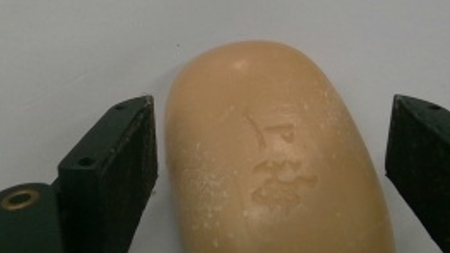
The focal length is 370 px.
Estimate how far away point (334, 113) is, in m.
0.111
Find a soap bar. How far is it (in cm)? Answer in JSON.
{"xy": [284, 223], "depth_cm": 9.1}
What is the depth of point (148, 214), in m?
0.117
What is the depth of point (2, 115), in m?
0.133
